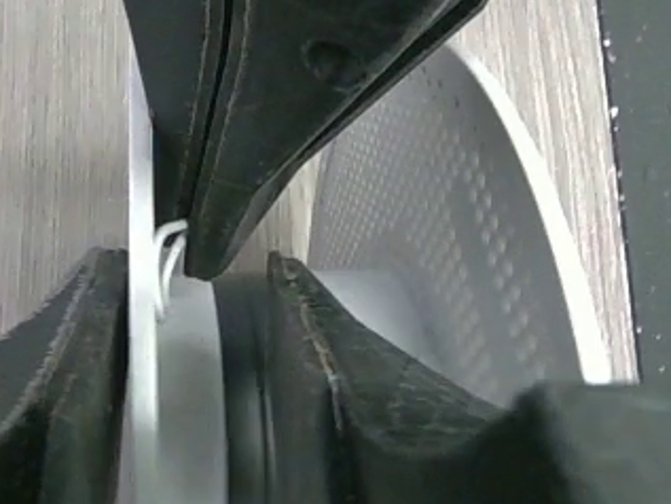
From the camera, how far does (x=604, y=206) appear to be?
35.1 cm

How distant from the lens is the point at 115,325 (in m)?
0.113

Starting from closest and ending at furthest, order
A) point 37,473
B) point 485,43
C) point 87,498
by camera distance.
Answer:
1. point 37,473
2. point 87,498
3. point 485,43

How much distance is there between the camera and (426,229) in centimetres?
18.5

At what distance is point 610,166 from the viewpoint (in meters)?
0.355

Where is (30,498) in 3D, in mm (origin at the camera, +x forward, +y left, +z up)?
(62, 23, -19)

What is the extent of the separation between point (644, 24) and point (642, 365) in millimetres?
144

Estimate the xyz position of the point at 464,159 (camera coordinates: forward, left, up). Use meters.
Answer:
(0.165, -0.025, 0.018)

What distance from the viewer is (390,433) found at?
74mm

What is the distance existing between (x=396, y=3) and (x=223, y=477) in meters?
0.121

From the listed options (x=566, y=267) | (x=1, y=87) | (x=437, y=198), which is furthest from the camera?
(x=1, y=87)

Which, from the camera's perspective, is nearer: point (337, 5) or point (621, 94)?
point (337, 5)

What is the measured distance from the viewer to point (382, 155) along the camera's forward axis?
202 millimetres

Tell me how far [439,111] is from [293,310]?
7.3cm

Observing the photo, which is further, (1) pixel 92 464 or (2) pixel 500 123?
(2) pixel 500 123

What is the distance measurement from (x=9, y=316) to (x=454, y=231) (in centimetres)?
18.6

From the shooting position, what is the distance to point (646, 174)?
358 mm

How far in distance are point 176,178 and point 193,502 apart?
71mm

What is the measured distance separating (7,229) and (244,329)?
0.154 metres

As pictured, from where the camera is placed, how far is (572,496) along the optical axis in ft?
0.116

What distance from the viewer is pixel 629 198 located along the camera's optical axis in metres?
0.355

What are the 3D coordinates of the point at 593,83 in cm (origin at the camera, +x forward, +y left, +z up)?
(36.0, -10.7, 7.1)

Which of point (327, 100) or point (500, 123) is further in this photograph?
point (500, 123)
